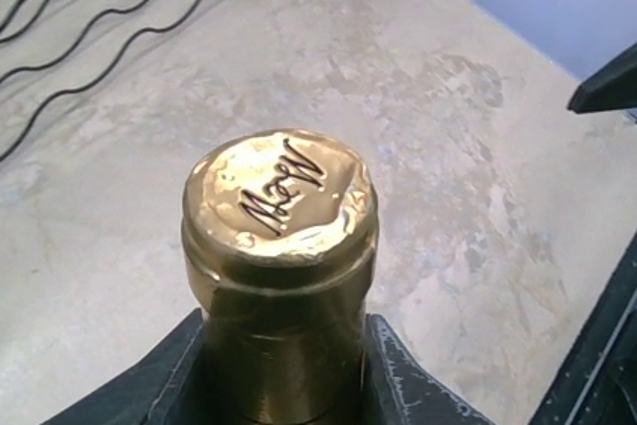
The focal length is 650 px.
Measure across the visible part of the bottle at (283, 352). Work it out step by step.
Real size: about 2.7 cm
Endpoints: (207, 352), (362, 352)
Size in the image = 362 - 207 = 155 px
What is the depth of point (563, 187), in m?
0.573
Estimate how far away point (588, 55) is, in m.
0.688
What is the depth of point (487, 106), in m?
0.604
